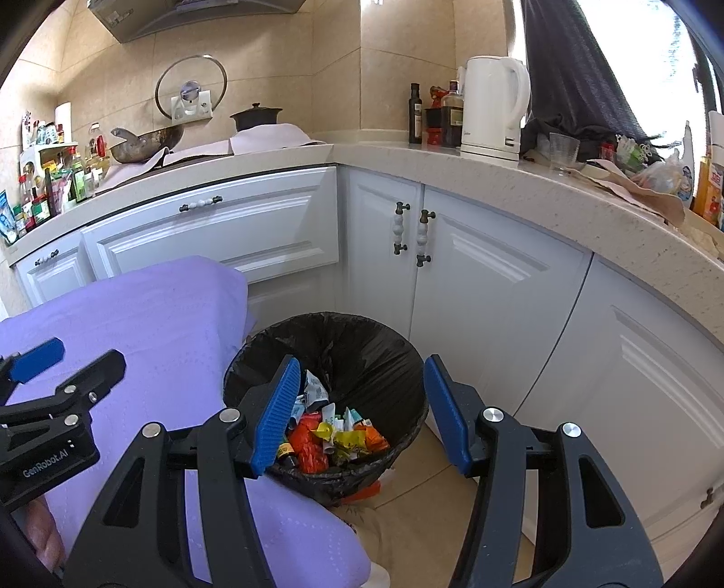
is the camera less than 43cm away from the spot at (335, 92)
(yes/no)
no
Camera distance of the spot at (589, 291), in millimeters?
267mm
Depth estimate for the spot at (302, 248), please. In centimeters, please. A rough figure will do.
83cm
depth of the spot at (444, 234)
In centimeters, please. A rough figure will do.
50cm
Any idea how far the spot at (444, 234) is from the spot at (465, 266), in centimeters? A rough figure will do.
7cm
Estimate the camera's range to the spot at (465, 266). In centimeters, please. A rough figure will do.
47cm
